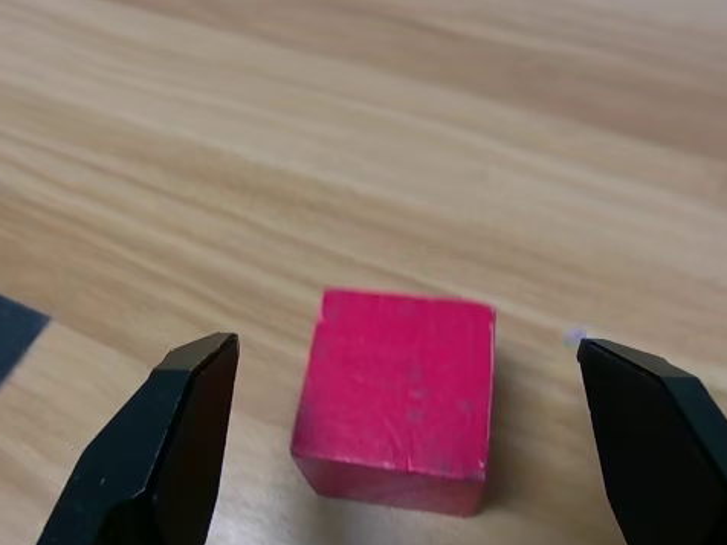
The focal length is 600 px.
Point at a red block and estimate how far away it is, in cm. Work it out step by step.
Location: (403, 400)
Opposite edges: (303, 387), (491, 412)
Size in the image = sqrt((491 - 303)^2 + (412 - 387)^2) = 190 px
Real size: about 4.2 cm
Depth = focal length * real size / size in the image = 600 * 4.2 / 190 = 13.3 cm
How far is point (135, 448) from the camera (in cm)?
8.5
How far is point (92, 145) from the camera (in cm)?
24.1
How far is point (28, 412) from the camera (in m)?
0.183
